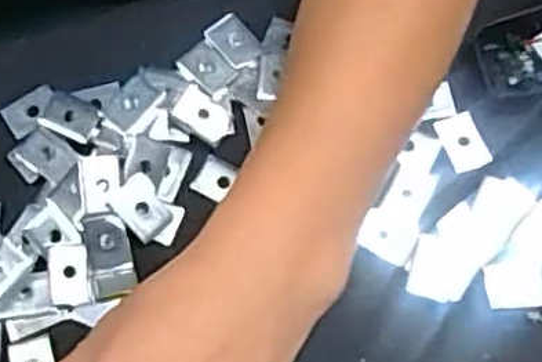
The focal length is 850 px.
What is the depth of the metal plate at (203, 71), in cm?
43.7
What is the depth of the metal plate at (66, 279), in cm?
39.3
